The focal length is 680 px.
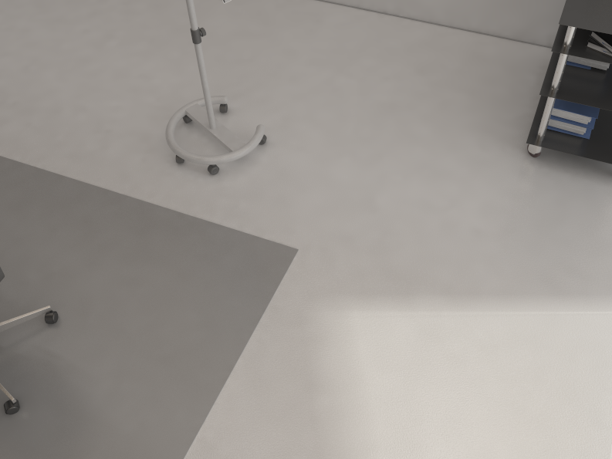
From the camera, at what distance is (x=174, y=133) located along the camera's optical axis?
376 centimetres

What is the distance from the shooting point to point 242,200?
3543 millimetres

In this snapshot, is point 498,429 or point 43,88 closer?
point 498,429

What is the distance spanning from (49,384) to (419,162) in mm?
2110

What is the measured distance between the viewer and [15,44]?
453cm

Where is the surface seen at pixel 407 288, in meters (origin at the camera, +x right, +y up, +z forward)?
(0.47, -0.27, 3.15)

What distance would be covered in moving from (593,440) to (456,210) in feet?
4.13

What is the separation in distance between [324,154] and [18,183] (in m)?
1.64

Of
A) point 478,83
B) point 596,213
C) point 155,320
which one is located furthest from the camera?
point 478,83

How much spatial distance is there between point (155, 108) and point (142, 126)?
169 mm

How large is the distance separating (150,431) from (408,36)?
2955mm

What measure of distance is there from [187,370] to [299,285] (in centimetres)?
64

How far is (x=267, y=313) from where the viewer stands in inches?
122

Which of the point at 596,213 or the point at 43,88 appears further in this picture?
the point at 43,88

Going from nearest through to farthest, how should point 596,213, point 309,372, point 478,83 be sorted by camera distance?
point 309,372, point 596,213, point 478,83

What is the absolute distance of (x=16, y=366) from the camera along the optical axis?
297cm

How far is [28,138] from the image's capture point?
392 cm

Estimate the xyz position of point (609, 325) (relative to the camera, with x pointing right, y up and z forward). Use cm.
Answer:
(133, -42, 298)

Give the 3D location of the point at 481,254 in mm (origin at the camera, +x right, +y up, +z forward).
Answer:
(838, -118, 3259)

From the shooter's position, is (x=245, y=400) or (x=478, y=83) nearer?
(x=245, y=400)

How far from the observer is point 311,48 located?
4382 millimetres

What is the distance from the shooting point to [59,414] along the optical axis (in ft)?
9.23

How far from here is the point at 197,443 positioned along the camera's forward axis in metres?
2.72
